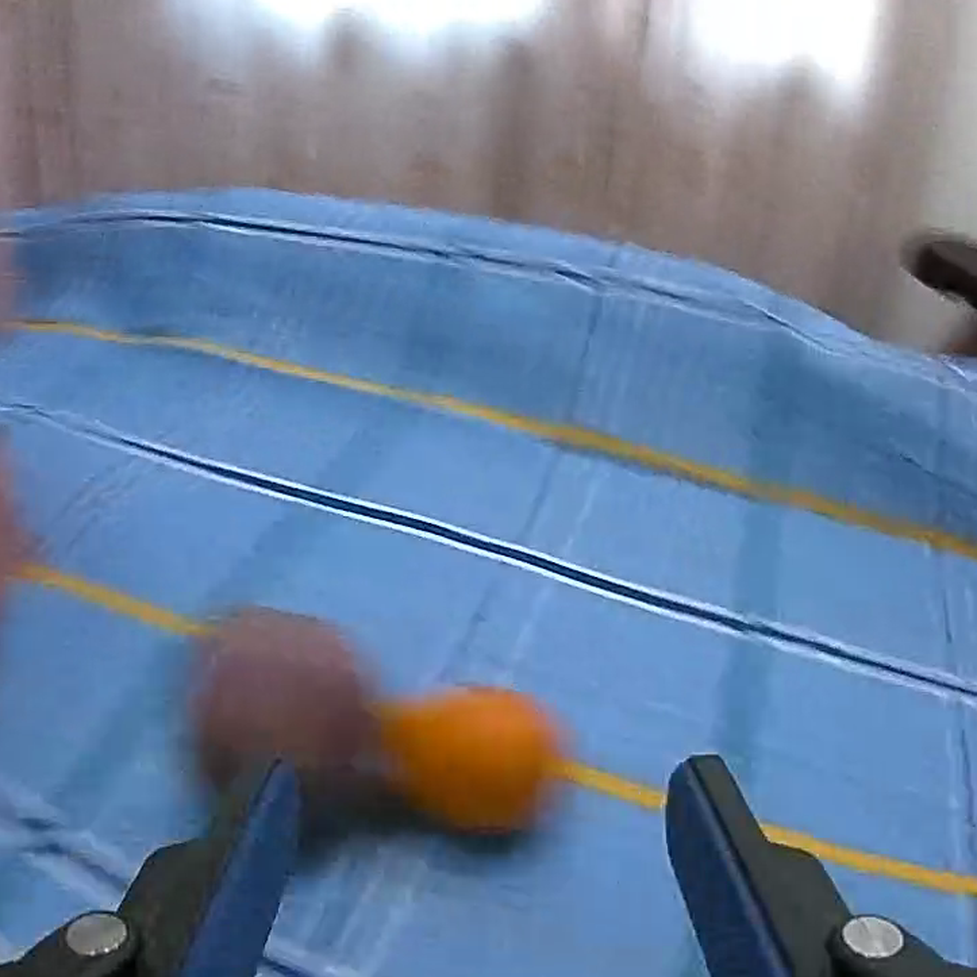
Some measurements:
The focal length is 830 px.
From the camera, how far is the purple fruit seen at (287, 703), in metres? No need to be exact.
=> ~0.17 metres
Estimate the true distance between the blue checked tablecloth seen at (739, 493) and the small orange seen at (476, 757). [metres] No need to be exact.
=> ~0.18 metres
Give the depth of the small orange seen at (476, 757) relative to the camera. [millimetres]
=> ~185 millimetres
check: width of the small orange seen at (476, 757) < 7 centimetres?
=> yes
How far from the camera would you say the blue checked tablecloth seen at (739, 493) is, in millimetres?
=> ~318 millimetres
